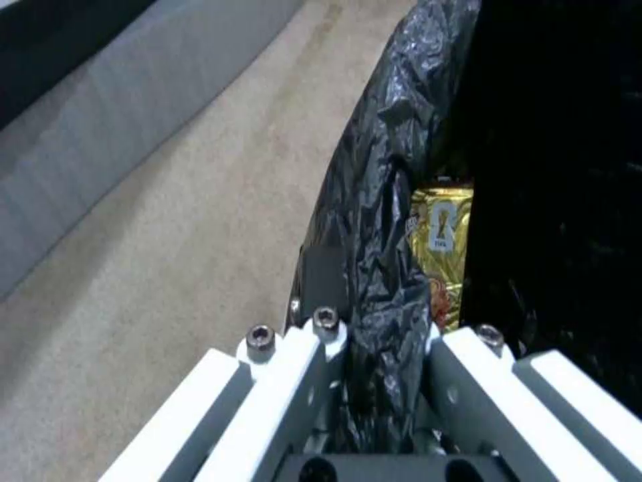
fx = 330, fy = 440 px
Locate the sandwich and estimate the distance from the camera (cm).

This photo doesn't show any sandwich.

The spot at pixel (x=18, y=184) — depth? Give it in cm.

45.9 centimeters.

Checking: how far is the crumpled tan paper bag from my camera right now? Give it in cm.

This image doesn't seem to have a crumpled tan paper bag in it.

